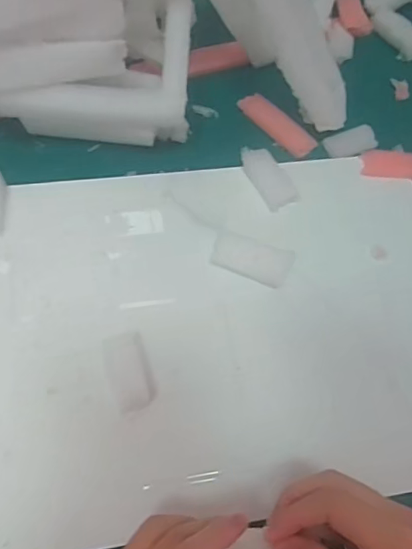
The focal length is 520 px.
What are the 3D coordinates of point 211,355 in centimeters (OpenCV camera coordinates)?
(0.4, 6.5, 42.5)

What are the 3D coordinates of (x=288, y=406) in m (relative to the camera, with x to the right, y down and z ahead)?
(0.063, 0.101, 0.410)

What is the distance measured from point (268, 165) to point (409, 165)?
146mm

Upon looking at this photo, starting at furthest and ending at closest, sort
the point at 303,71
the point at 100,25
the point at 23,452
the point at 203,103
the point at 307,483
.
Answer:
the point at 203,103 > the point at 303,71 > the point at 100,25 > the point at 23,452 > the point at 307,483

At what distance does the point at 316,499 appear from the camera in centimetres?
31.1

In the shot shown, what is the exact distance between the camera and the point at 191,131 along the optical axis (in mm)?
524

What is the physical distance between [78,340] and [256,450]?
0.161m

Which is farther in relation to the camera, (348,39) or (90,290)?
(348,39)

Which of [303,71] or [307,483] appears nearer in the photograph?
[307,483]

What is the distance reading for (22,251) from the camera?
0.444 m

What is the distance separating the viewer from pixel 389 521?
0.979ft

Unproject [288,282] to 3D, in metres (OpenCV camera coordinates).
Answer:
(0.069, 0.007, 0.445)

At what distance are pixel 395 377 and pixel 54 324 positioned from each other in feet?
0.904

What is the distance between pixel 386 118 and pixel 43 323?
40.6 centimetres

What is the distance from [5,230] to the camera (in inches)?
17.66

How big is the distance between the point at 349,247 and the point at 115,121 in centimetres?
24.1

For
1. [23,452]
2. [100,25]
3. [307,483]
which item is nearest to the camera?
[307,483]

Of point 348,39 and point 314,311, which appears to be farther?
point 348,39

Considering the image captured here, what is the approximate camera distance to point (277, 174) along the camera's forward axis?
1.588 ft

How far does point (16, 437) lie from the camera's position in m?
0.385

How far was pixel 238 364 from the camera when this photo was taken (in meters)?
0.423

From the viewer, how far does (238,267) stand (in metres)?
0.450

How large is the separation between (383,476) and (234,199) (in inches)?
9.97
